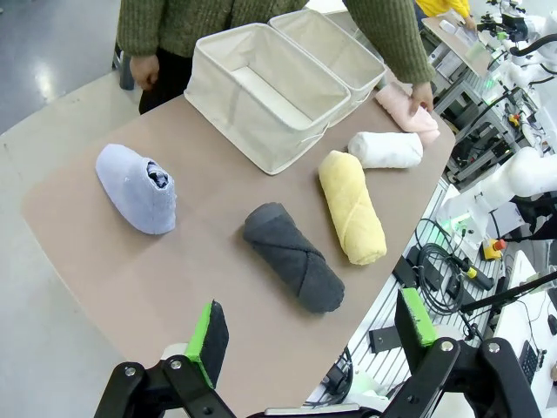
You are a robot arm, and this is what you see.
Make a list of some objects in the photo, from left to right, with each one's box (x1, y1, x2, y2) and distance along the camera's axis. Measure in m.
white rolled towel: [96, 144, 176, 234]; 0.342 m
dark gray rolled towel: [243, 203, 345, 313]; 0.500 m
yellow rolled towel: [319, 151, 386, 265]; 0.570 m
white rolled towel: [348, 132, 423, 168]; 0.679 m

